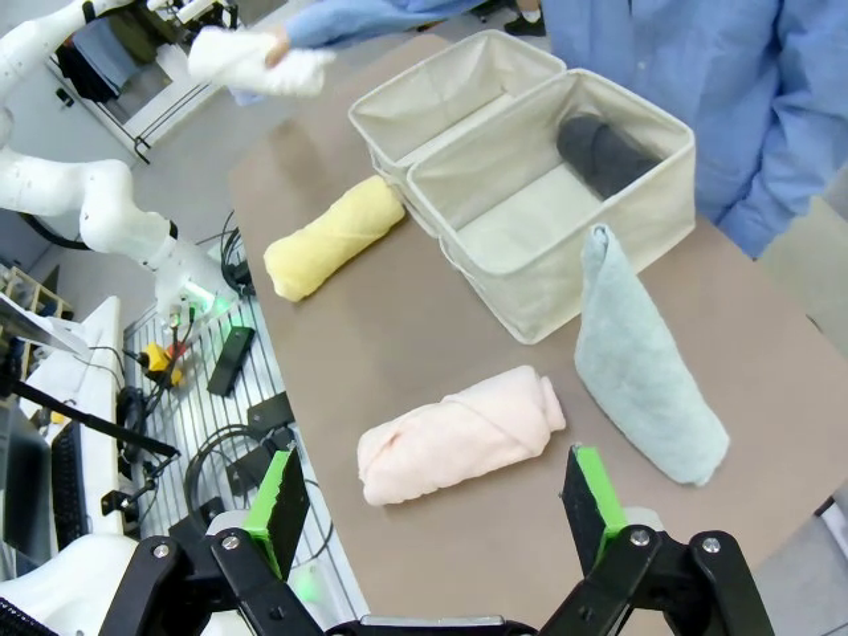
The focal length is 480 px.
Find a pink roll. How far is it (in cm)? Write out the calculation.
Position in the image: (496, 424)
Opposite edges: (361, 478), (557, 399)
Size in pixels = √((557 − 361)² + (478 − 399)²) = 211 px
Physical size ≈ 21.2 cm
Depth = focal length × physical size / size in pixels = 480 × 21.2 / 211 = 48.2 cm
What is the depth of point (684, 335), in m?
0.48
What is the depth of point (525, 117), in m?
0.57
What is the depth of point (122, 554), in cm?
36.3
